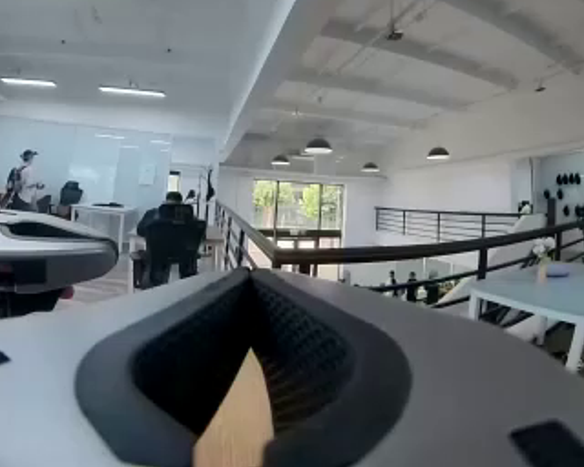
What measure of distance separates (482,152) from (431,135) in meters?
1.50

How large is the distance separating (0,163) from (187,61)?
16.128ft

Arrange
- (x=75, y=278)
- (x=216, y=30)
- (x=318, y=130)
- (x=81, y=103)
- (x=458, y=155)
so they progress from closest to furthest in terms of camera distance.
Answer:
(x=75, y=278)
(x=216, y=30)
(x=81, y=103)
(x=458, y=155)
(x=318, y=130)

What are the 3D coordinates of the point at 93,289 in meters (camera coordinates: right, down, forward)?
(-2.419, 0.853, 3.095)

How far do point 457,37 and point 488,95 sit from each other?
9.253ft

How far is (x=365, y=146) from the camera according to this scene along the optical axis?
7.83m

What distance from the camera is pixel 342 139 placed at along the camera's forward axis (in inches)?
292.55

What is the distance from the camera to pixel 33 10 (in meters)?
2.21

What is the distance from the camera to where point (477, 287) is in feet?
5.86

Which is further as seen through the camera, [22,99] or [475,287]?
[22,99]

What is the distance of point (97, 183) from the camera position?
5.03m

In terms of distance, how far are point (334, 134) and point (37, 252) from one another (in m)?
7.78

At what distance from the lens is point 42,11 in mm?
2307

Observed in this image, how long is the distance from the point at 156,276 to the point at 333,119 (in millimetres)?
6403

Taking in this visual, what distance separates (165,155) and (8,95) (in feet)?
13.82

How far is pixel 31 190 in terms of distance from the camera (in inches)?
175.57

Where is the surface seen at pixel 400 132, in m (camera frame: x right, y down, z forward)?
(3.268, -2.790, 7.578)

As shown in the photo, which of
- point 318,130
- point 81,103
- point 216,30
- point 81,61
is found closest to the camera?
point 216,30

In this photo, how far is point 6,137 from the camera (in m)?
4.03

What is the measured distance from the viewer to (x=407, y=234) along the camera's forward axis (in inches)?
303.73

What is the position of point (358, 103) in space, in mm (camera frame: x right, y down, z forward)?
(1678, -3008, 6053)
